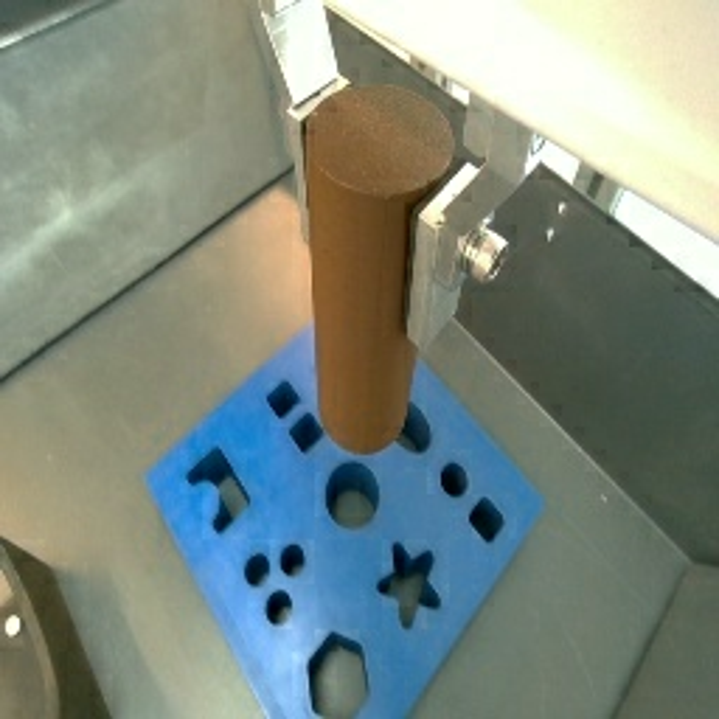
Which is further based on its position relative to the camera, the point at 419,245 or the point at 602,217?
the point at 602,217

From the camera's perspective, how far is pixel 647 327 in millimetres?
336

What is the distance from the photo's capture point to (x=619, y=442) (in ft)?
1.283

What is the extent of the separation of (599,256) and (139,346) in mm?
446

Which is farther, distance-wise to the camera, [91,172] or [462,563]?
[91,172]

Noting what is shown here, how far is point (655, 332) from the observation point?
0.333 meters

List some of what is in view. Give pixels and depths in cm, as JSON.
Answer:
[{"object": "matte brown cylindrical peg", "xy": [369, 268], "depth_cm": 12.0}]

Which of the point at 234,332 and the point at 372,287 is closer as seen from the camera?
the point at 372,287

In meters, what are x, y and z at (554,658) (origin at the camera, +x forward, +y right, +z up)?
(0.345, 0.162, -0.179)

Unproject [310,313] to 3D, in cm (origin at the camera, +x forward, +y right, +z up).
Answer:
(49.1, -4.6, 3.9)

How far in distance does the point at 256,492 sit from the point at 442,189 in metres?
0.281

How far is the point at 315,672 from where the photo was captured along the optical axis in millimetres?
334

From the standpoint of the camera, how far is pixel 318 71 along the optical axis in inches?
5.03

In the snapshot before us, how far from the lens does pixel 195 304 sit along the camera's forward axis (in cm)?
49.5

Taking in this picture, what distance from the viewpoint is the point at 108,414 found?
0.435 meters

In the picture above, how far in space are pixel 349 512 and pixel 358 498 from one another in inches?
0.46

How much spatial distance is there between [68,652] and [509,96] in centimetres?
39.2

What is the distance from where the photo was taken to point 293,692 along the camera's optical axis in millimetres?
291
